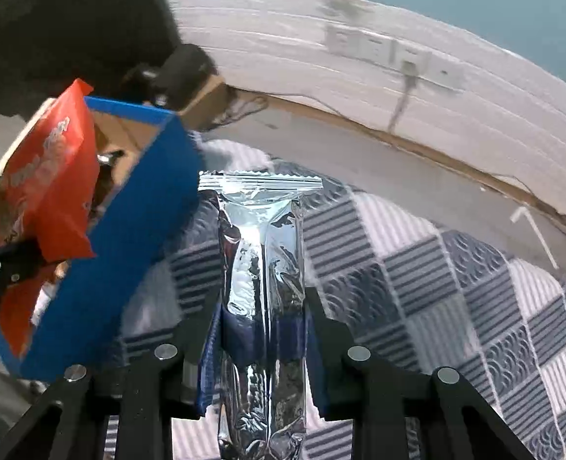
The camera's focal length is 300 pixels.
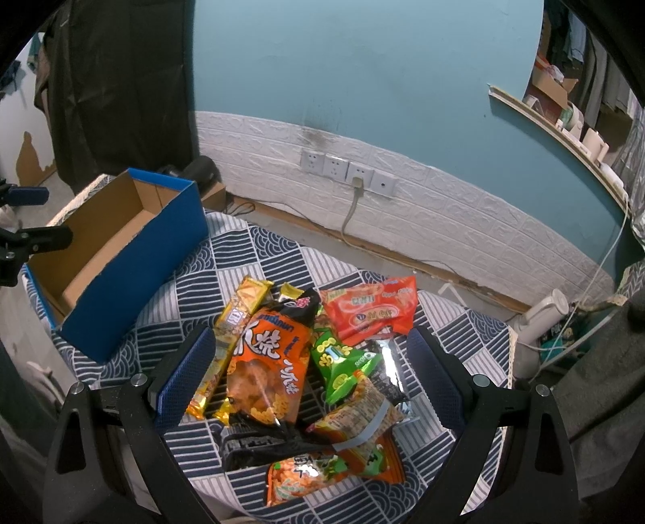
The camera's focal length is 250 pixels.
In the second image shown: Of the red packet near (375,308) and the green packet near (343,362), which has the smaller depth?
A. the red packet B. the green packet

B

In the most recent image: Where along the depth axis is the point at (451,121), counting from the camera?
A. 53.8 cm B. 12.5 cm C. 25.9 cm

A

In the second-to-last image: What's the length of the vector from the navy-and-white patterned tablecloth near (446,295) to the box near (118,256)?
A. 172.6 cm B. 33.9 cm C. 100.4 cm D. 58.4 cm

B

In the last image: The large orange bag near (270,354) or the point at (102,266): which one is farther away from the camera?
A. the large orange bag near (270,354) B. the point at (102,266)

B

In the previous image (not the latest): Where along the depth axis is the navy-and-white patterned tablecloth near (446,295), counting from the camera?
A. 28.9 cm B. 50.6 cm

A

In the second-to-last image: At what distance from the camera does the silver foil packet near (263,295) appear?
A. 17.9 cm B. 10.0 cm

B

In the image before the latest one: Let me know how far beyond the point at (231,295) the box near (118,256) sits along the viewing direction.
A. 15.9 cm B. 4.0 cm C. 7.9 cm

A

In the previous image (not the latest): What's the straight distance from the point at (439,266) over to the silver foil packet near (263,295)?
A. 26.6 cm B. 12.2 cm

A

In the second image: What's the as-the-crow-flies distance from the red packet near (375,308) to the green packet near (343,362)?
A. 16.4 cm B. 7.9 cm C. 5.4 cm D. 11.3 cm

D

